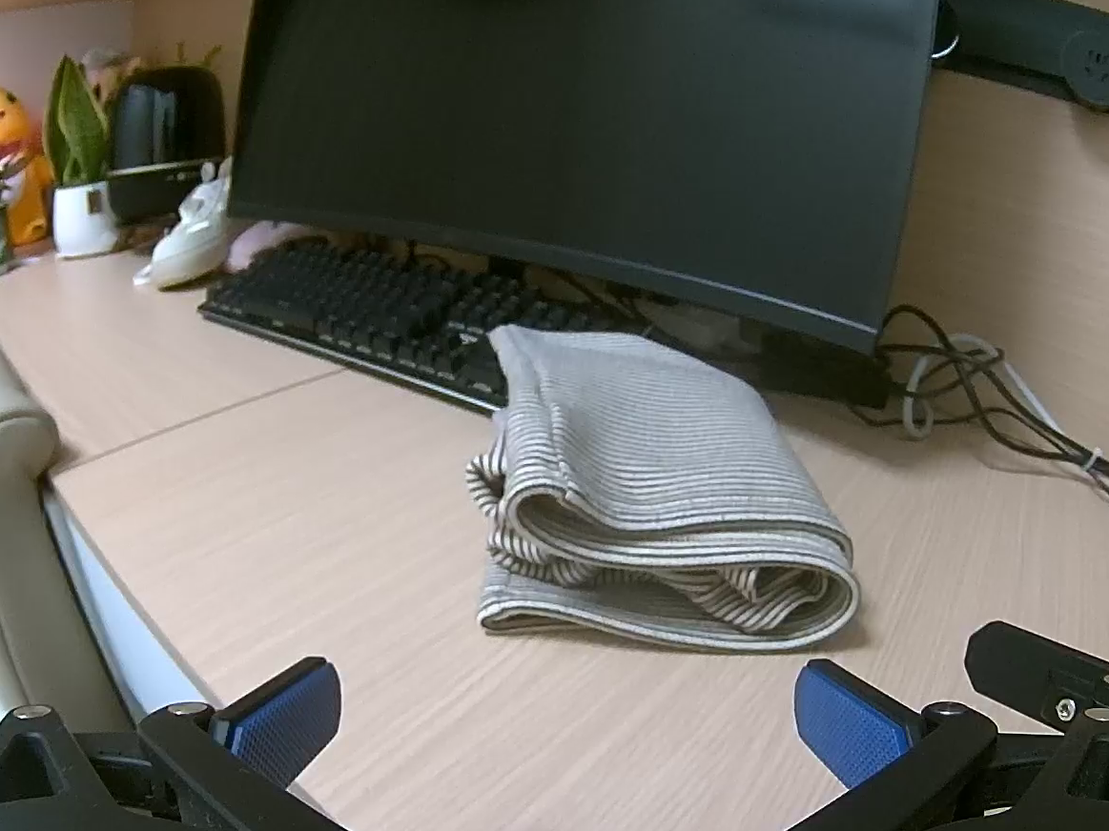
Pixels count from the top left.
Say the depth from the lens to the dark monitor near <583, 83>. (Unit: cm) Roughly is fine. 46 cm or so.
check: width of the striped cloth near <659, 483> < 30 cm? yes
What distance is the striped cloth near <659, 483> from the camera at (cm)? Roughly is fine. It's 29 cm away.
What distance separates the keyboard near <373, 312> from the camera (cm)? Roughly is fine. Estimated at 57 cm.
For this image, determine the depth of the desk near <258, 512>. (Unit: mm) 368 mm or so.
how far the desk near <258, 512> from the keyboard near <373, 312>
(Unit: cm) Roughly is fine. 25 cm
